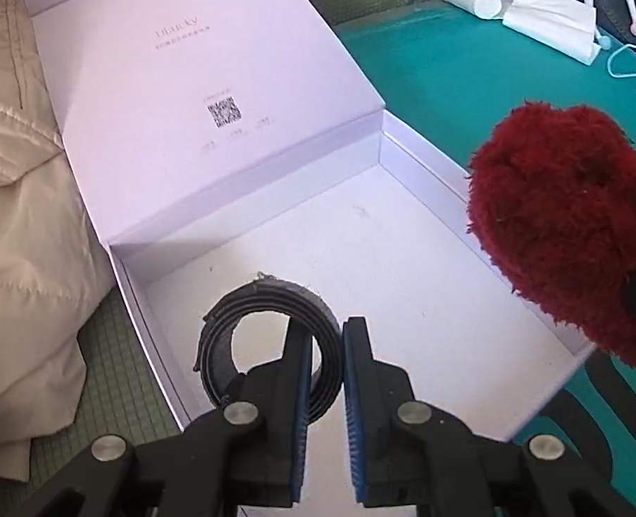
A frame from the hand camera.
At which pixel can you see the open white box, and how far away, in metres? It may not be in the frame, in which case answer None.
403,249, 0.35 metres
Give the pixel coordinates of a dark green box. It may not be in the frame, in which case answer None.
None
Let me know the depth of the rolled black belt. Answer in metres. Digits only. It may not be in the frame, in which case answer None.
0.31
